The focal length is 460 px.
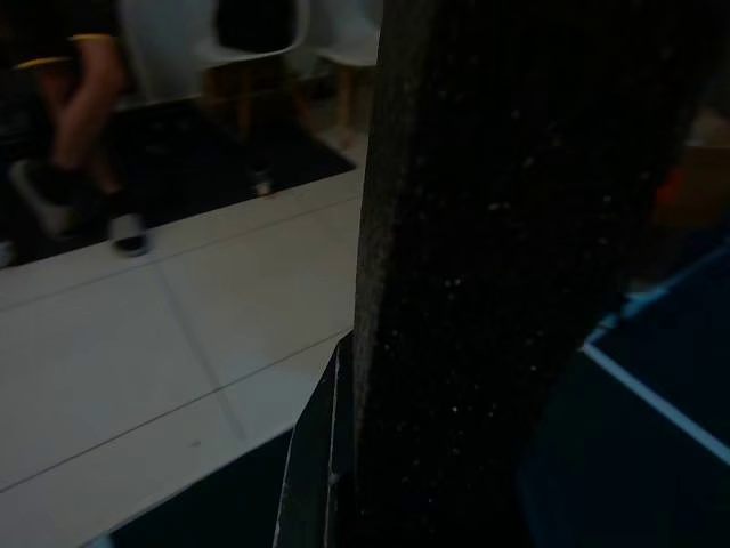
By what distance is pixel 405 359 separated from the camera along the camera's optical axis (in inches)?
2.12

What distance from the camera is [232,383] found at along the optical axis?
3.515 ft

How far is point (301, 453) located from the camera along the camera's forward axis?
71 mm

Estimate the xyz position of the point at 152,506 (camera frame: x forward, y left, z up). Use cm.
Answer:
(85.8, 39.4, -44.7)

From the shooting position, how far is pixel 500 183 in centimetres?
4.5

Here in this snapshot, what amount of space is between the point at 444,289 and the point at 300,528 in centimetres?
3.7

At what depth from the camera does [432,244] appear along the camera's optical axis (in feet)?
0.157

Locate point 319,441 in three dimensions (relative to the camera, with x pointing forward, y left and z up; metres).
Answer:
(0.072, 0.007, -0.027)

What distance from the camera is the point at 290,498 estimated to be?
65 mm

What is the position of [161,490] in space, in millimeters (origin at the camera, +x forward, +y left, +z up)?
(886, 390, -431)

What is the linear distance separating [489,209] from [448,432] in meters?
0.028

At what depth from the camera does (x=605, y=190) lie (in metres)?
0.045

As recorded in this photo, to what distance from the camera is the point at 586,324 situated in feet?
0.169

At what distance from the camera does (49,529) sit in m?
0.836
